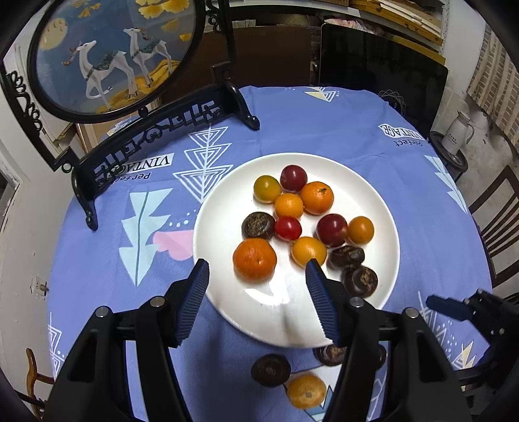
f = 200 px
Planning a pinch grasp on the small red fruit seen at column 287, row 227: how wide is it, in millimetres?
31 millimeters or so.
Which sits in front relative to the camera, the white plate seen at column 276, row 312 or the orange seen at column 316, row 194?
The white plate sits closer.
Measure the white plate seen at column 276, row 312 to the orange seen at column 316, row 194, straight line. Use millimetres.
Best guess: 147 millimeters.
